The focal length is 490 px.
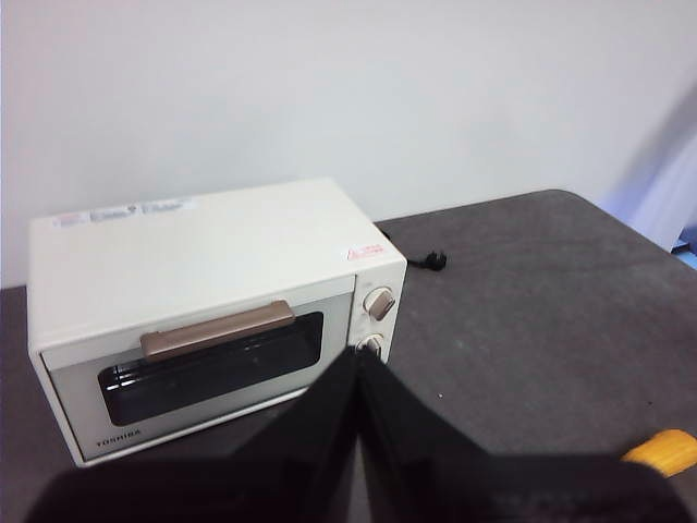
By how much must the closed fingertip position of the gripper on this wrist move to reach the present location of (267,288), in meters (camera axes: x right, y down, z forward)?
(-0.088, -0.005, 0.354)

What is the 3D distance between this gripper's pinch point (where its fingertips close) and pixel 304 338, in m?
0.433

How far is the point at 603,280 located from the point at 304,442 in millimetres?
927

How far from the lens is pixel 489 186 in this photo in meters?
1.079

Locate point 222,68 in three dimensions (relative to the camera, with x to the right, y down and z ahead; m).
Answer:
(-0.188, -0.272, 0.694)

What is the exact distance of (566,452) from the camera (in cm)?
60.1

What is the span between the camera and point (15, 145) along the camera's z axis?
2.092 feet

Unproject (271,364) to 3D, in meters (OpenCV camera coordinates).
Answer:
(-0.095, 0.114, 0.551)

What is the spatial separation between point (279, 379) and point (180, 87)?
0.422 metres

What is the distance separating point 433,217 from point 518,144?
0.239 meters

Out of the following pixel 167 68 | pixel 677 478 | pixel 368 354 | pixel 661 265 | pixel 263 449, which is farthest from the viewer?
pixel 661 265

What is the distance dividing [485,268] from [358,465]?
1.493 feet

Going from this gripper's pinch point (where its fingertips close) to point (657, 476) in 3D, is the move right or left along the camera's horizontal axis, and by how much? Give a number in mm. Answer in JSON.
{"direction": "right", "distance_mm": 32}

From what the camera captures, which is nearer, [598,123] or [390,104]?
[390,104]

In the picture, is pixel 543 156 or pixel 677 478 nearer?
pixel 677 478

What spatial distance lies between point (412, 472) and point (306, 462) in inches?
0.66

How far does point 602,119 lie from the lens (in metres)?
1.111

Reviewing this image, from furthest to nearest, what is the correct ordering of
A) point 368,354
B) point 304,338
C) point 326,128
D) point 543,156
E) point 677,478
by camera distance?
point 543,156 > point 326,128 > point 677,478 > point 304,338 > point 368,354

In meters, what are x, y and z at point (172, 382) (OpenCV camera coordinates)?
(-0.183, 0.120, 0.493)

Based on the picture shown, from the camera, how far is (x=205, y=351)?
493 millimetres

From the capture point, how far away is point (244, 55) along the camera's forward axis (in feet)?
2.287

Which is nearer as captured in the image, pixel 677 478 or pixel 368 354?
pixel 368 354

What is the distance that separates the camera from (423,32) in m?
0.795

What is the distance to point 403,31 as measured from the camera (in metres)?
0.780

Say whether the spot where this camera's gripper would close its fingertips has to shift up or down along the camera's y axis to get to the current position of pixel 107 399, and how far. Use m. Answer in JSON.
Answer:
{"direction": "down", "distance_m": 0.098}

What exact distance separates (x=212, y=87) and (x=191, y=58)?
0.157 ft

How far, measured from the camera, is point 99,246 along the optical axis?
1.657 feet
